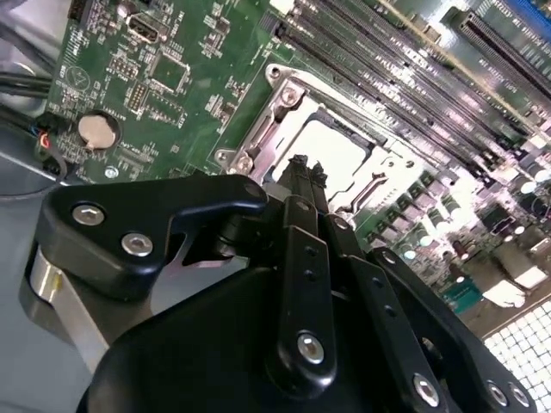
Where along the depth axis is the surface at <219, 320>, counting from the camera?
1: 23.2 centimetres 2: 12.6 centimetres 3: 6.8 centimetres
3: 6.8 centimetres

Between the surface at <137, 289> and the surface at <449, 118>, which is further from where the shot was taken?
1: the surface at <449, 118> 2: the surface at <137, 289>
1: the surface at <449, 118>

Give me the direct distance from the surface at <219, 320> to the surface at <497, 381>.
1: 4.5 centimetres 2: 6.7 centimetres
2: 6.7 centimetres

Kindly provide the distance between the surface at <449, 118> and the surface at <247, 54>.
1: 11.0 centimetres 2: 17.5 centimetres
1: 11.0 centimetres

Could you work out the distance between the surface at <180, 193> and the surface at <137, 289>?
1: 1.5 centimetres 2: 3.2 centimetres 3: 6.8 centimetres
2: 3.2 centimetres

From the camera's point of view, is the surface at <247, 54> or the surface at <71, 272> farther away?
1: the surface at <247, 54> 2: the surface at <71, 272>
1: the surface at <247, 54>

